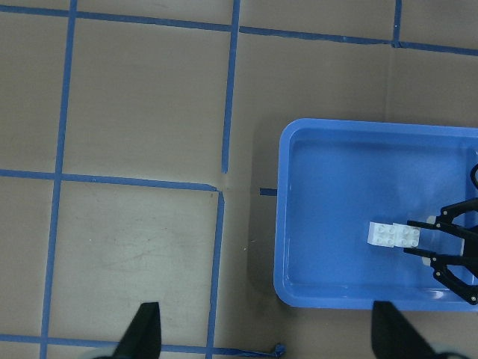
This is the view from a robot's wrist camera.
Input: If we only count the gripper's forward direction, how far is the blue tray at pixel (351, 173) from the fingertips (cm)? Leave out the unit.
Output: 37.4
Input: Does the end effector need a leftward or rightward shift to align with the blue tray at pixel (351, 173)?
Output: right
